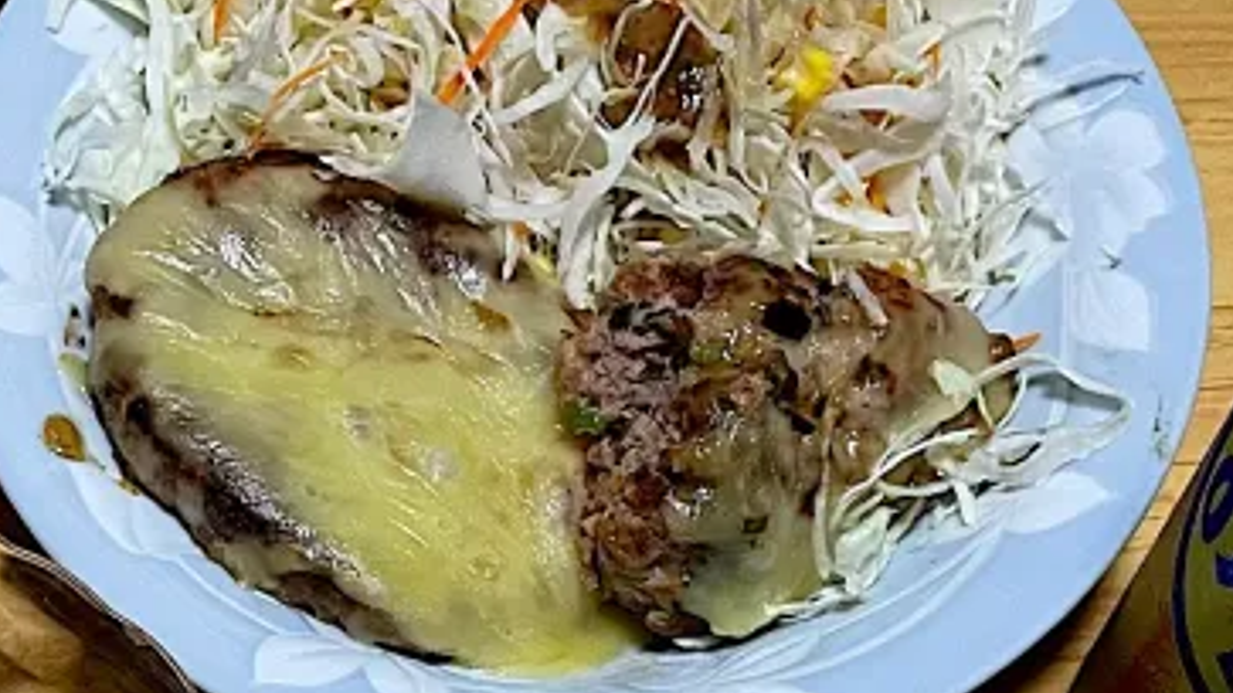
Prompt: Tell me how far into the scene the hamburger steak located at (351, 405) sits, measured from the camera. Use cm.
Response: 48.6 centimeters

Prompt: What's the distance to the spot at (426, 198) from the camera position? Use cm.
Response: 51.3 centimeters

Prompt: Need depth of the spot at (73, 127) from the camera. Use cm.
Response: 51.8 centimeters

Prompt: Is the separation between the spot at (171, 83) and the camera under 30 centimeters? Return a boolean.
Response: false

